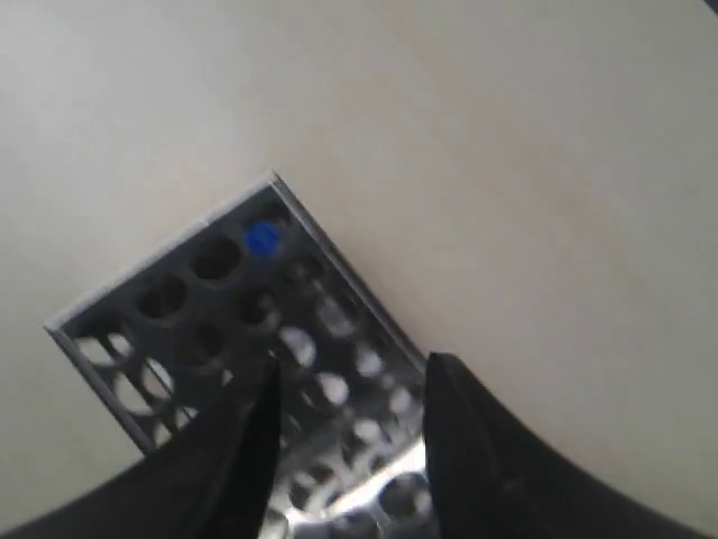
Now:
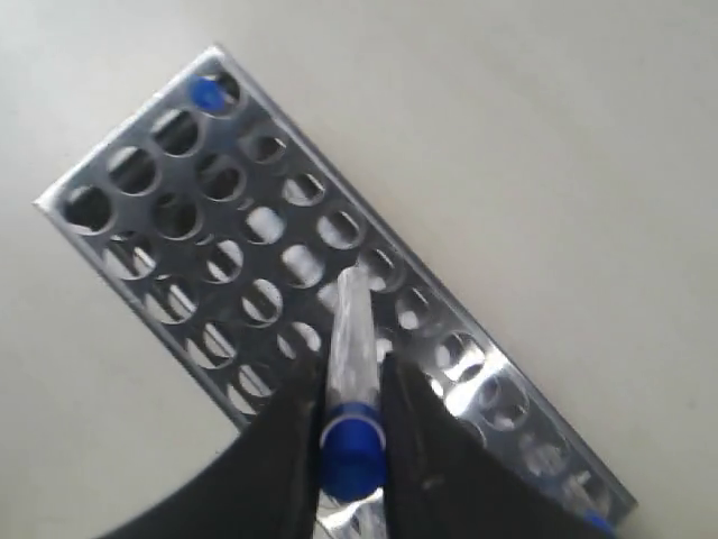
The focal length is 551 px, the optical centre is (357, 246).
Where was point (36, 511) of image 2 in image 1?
out of view
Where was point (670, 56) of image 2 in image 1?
[714, 184]
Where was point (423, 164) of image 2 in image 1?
[458, 281]
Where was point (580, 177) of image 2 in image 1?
[621, 305]
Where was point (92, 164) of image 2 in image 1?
[118, 293]
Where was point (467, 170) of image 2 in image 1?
[503, 289]
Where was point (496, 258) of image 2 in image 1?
[531, 387]
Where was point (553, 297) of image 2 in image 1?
[589, 432]
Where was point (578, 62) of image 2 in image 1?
[621, 184]
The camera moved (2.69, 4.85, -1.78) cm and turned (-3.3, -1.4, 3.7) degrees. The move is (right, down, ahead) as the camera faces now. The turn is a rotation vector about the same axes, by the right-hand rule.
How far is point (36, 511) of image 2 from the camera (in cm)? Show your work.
In image 1: out of view, so can't triangulate
Depth ≈ 31.4 cm
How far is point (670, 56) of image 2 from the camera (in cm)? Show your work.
In image 1: (714, 184)
Lens distortion: small
With the camera's turn undone = (714, 184) rotated by (3.3, 1.4, -3.7) degrees = (731, 126)
Disparity in y = 126 - 56 = 70 px
Pixels from centre = 126 - 246 = -120 px
Depth = (focal length × move down - pixels from centre × move ahead) / disparity = (551 × 4.85 - (-120) × (-1.78)) / 70 = (2672.35 - 213.6) / 70 = 2458.75 / 70 = 35.1 cm
